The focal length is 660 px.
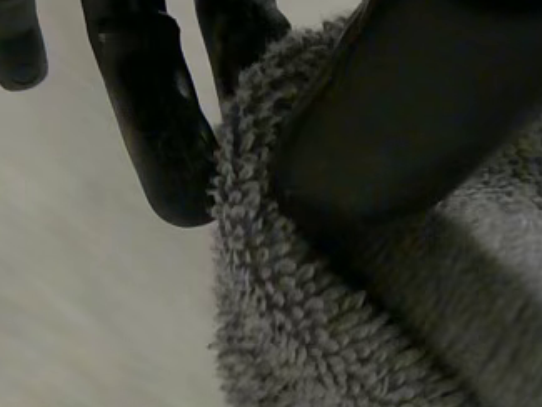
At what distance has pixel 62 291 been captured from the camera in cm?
52.9

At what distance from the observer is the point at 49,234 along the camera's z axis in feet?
1.735

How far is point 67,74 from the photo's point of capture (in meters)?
0.551

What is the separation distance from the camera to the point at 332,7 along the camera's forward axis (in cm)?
68.7

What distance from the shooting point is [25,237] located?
52.0cm

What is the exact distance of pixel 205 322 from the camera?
58.9 cm

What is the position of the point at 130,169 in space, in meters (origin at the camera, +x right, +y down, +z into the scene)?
(-0.123, -0.029, 0.569)

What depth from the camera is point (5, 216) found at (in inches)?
20.26

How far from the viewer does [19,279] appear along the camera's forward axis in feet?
1.686

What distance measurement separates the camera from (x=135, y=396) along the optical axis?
54.9 centimetres
